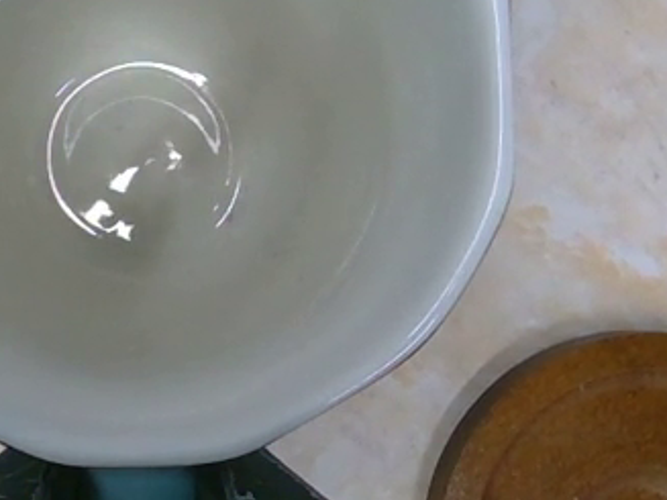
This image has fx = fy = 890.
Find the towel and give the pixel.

I can't tell, because I don't see any towel.

